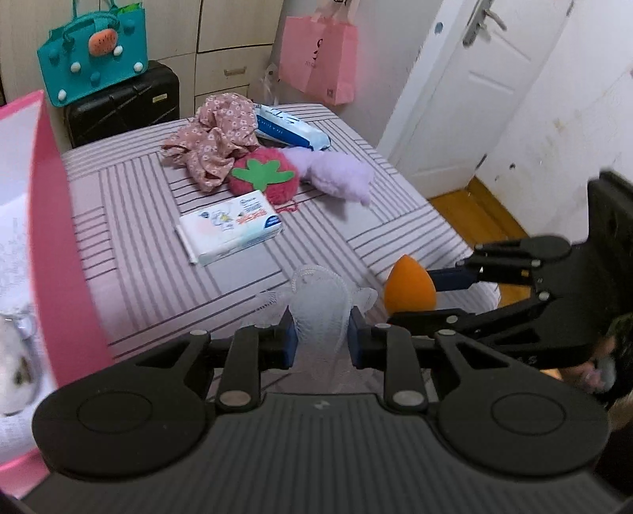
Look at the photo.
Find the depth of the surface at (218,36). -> 842mm
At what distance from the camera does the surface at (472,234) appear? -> 1431mm
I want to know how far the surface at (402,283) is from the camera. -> 207mm
